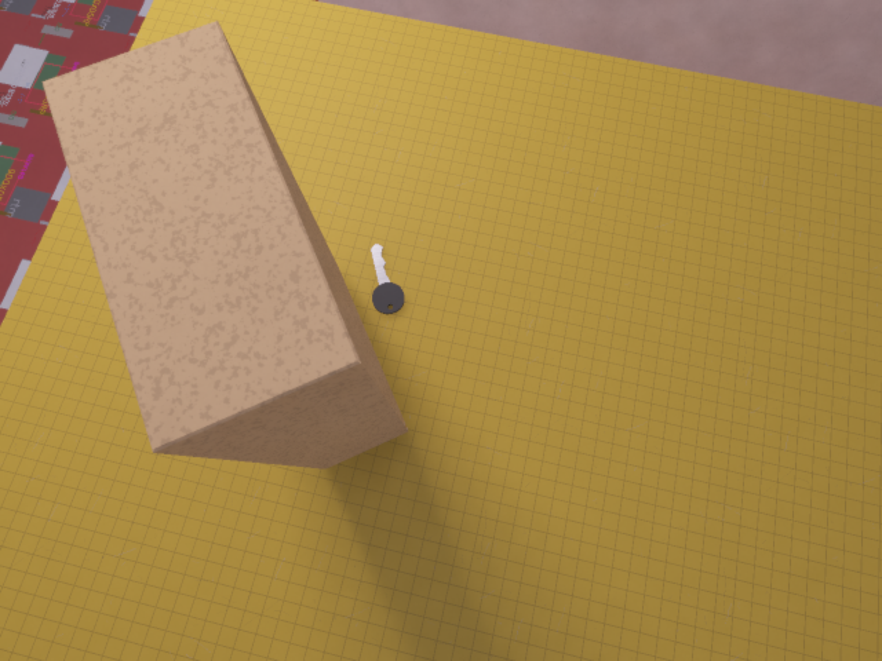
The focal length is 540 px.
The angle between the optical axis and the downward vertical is 16 degrees.
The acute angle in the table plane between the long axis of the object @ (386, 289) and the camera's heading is 4 degrees.
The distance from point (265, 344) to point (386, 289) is 237 millimetres.
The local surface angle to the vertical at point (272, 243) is 90 degrees.
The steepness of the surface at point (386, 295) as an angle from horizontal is 0 degrees.
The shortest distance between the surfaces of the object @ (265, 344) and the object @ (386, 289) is 12 millimetres.
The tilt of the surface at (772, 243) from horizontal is 0 degrees.
